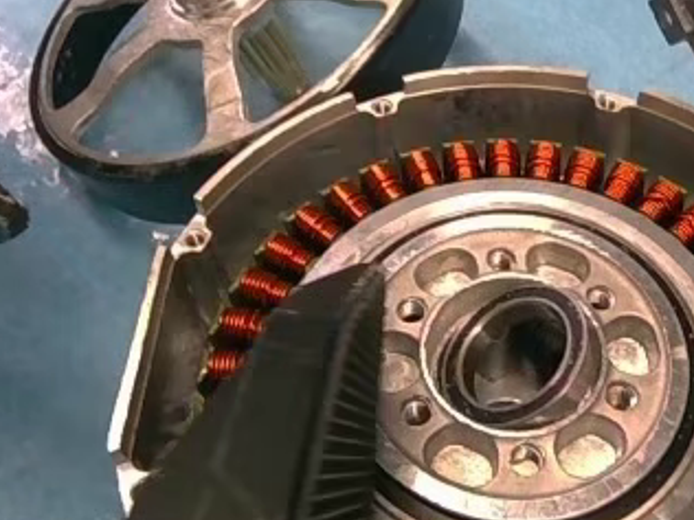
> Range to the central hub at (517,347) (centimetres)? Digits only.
10.4
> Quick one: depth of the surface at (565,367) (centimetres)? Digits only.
9.7
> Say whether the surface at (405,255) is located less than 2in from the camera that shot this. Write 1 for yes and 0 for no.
0
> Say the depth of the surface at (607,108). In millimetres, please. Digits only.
120
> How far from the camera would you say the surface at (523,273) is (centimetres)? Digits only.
10.5
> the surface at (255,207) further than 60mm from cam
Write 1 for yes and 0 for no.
1
